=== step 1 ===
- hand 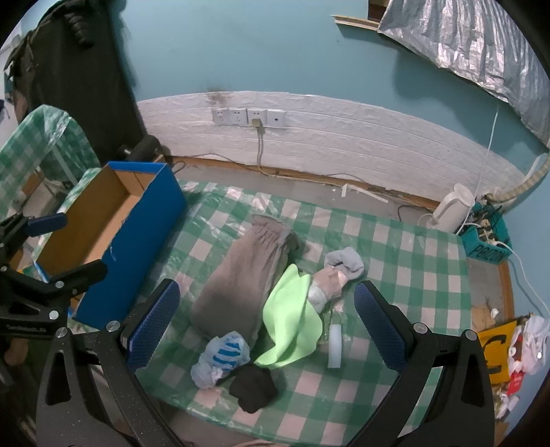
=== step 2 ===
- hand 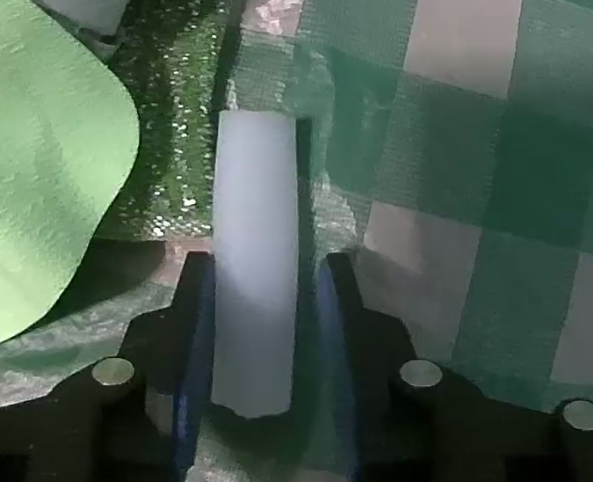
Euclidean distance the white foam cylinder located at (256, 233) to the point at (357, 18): 0.06 meters
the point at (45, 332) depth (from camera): 0.13 meters
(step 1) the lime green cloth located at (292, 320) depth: 0.24 meters
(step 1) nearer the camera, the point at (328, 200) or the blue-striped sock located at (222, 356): the blue-striped sock located at (222, 356)
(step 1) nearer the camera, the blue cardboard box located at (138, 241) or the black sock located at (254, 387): the black sock
